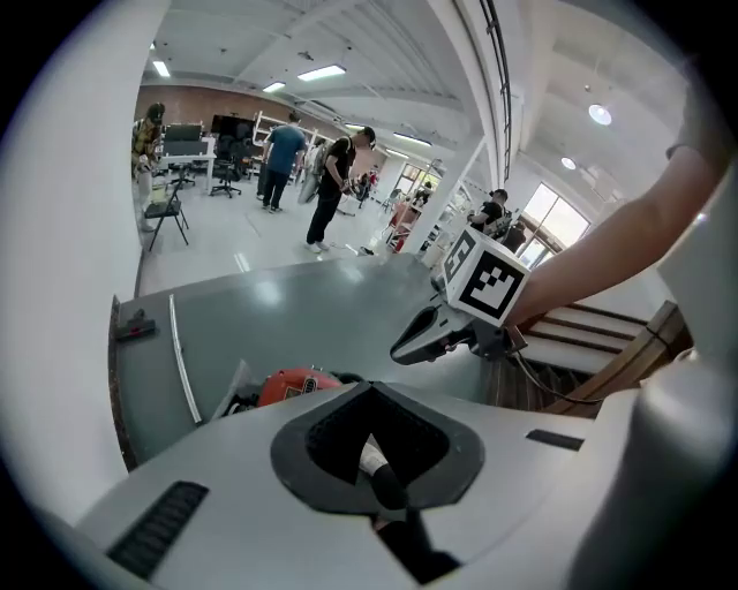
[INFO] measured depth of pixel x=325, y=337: 42in
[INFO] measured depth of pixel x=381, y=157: 220in
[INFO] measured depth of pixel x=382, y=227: 189in
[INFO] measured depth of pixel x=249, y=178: 152in
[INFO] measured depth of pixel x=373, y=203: 238in
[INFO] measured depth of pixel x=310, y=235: 93in
